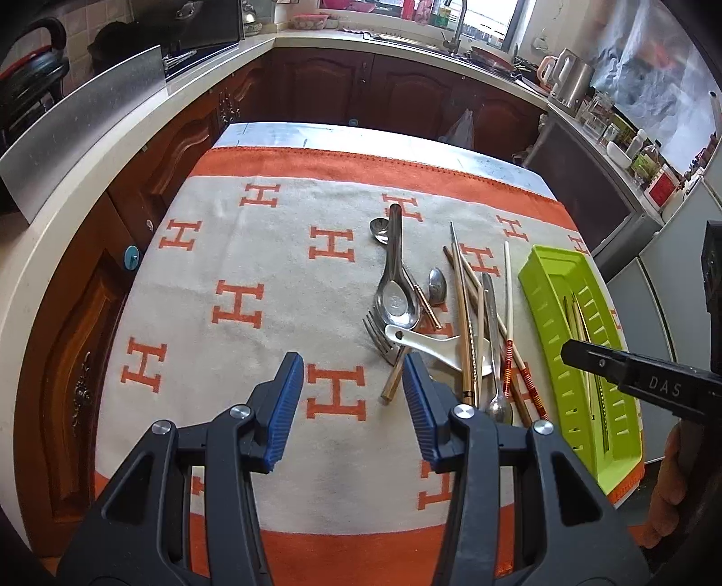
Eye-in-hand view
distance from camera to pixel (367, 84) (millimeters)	803
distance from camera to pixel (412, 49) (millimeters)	685
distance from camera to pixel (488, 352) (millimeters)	235
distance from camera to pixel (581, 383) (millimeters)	185
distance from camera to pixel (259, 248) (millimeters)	269
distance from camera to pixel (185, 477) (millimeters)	61
